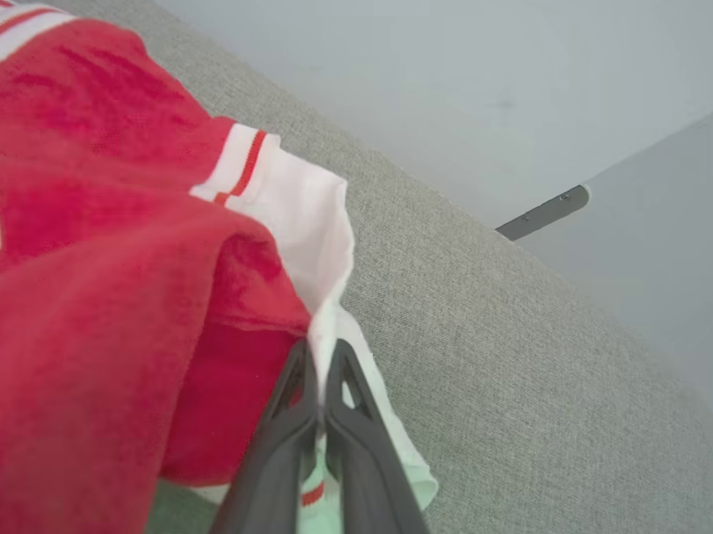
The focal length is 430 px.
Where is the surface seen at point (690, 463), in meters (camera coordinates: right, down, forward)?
(0.194, 0.114, 0.264)

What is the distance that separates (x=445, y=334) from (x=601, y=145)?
0.252 metres

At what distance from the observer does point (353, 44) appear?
332mm

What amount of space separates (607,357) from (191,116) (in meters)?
0.247

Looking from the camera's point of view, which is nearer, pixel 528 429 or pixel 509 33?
pixel 528 429

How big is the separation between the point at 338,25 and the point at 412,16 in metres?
0.055

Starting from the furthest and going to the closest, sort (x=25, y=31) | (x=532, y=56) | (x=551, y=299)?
(x=532, y=56) → (x=551, y=299) → (x=25, y=31)

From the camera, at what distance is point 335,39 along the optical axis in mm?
331

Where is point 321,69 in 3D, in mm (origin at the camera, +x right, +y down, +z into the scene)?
(-29, -161, 357)

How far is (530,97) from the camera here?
0.338 m

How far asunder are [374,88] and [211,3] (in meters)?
0.142

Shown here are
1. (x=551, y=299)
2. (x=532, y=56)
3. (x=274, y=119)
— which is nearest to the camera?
(x=274, y=119)

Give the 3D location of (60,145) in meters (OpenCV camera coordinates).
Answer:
(-0.099, -0.041, 0.137)

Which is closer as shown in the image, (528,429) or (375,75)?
(528,429)

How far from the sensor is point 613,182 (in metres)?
0.409

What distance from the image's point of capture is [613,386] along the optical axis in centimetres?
24.7

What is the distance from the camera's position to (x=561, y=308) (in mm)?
249

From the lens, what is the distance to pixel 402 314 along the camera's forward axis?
7.61 inches

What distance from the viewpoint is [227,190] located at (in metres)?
0.151

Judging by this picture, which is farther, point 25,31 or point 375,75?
point 375,75

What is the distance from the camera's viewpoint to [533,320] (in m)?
0.234

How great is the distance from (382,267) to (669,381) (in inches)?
8.30
